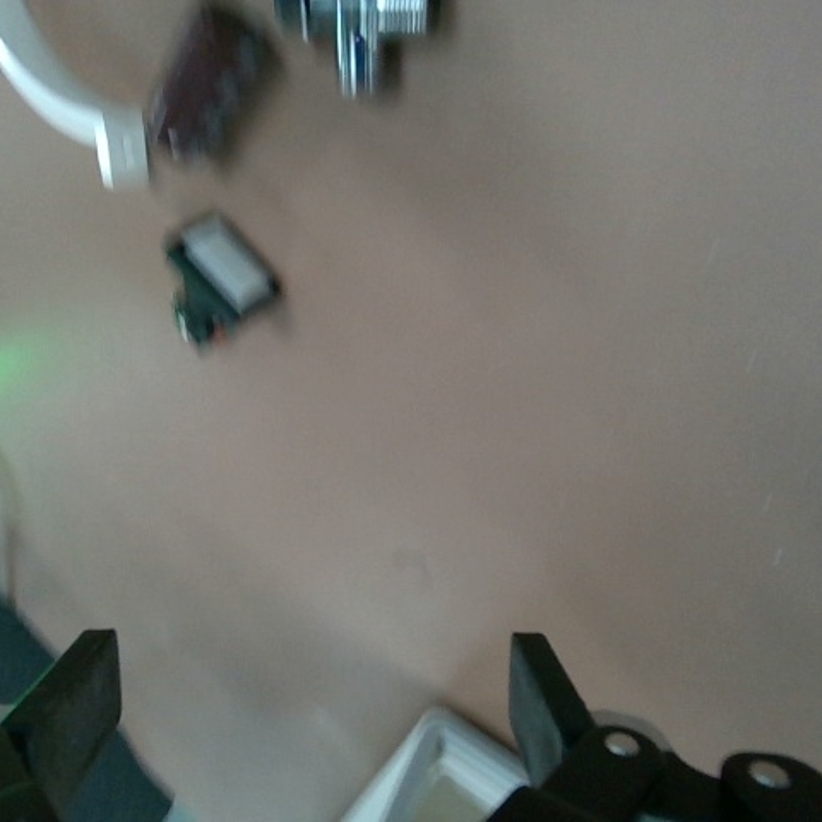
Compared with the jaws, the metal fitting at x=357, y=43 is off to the right.
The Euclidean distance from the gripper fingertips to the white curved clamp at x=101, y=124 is 26 centimetres.
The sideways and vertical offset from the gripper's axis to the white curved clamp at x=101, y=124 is 11 centimetres left and 18 centimetres up.
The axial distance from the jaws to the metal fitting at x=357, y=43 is 8 centimetres.
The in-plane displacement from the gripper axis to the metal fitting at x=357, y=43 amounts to 1 centimetre right and 19 centimetres up.
